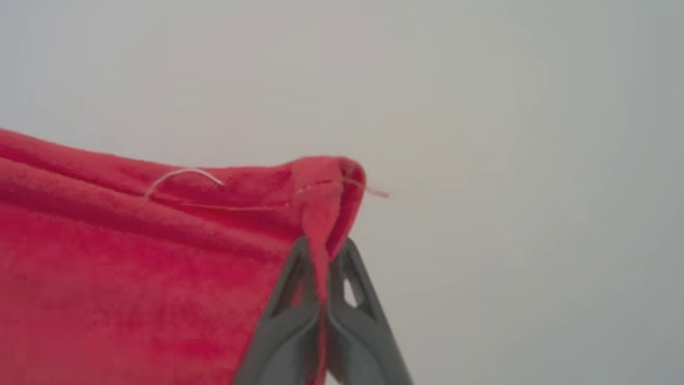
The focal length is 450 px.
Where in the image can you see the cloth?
(8,281)

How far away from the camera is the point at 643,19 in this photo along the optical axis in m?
0.33

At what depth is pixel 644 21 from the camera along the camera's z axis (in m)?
0.33

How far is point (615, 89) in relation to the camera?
1.091ft

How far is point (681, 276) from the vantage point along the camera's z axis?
0.35 meters
